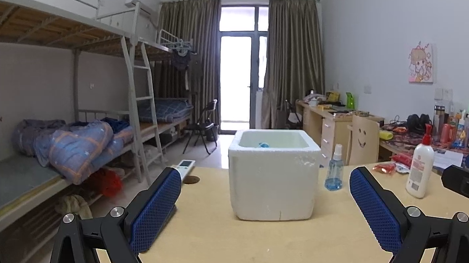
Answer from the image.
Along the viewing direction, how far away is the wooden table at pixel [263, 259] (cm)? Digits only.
26.8

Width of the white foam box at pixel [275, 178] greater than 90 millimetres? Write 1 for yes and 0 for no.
1

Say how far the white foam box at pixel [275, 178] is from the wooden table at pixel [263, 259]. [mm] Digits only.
152

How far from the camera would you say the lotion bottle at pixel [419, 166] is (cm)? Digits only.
40.2

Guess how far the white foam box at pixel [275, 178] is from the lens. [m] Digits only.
0.361

